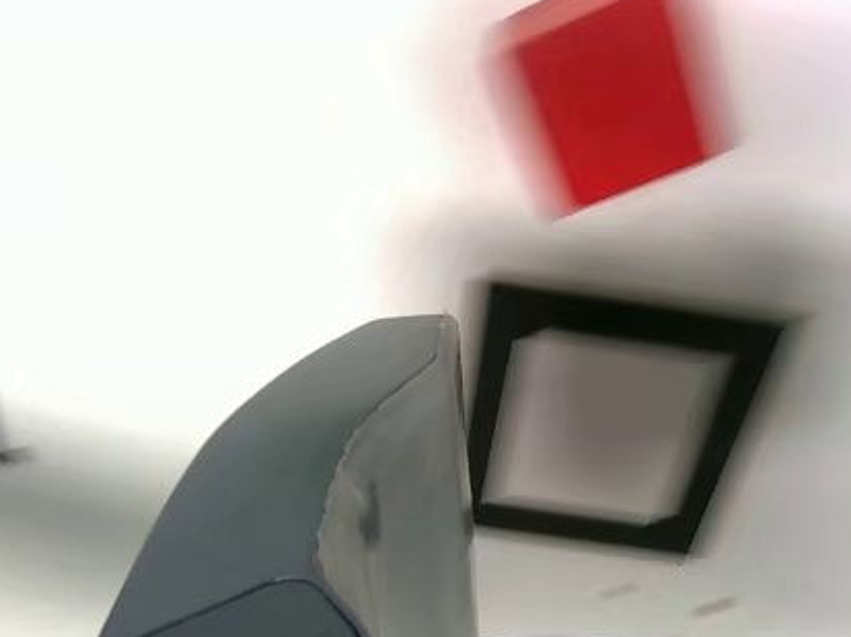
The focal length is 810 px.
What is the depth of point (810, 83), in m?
0.202
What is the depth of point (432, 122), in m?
0.217
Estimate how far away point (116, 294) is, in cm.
25.8
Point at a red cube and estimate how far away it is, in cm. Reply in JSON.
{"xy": [611, 83], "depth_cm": 16.8}
